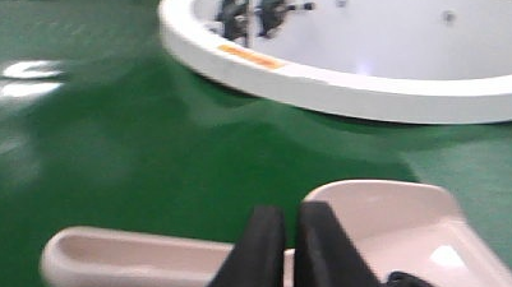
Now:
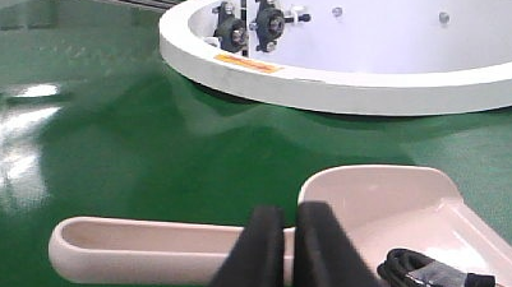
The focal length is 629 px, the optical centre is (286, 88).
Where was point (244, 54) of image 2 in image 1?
[246, 41]
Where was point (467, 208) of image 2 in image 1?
[470, 230]
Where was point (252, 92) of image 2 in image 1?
[253, 86]
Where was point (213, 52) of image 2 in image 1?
[215, 42]
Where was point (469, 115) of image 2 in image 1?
[472, 126]
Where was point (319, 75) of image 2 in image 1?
[324, 75]
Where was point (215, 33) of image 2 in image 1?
[217, 18]
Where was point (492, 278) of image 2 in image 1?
out of view
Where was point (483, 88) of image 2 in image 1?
[489, 100]
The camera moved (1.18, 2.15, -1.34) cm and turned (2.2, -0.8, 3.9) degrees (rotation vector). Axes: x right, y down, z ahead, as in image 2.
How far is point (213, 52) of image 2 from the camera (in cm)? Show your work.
Same point in image 1: (215, 42)
Lens distortion: small
With the camera's turn undone = (215, 42) rotated by (-2.2, 0.8, -3.9) degrees = (222, 71)
Parallax in y = 71 - 52 = 19 px
Pixels from centre = 71 - 88 = -17 px
Depth = (focal length * move down - pixels from centre * move ahead) / parallax = (629 * 2.15 - (-17) * (-1.34)) / 19 = (1352.35 - 22.78) / 19 = 1329.57 / 19 = 70.0 cm
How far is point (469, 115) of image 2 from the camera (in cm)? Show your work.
Same point in image 1: (472, 126)
Lens distortion: small
With the camera's turn undone = (472, 126) rotated by (-2.2, 0.8, -3.9) degrees = (485, 137)
Parallax in y = 137 - 115 = 22 px
Pixels from centre = 137 - 88 = 49 px
Depth = (focal length * move down - pixels from centre * move ahead) / parallax = (629 * 2.15 - 49 * (-1.34)) / 22 = (1352.35 - (-65.66)) / 22 = 1418.01 / 22 = 64.5 cm
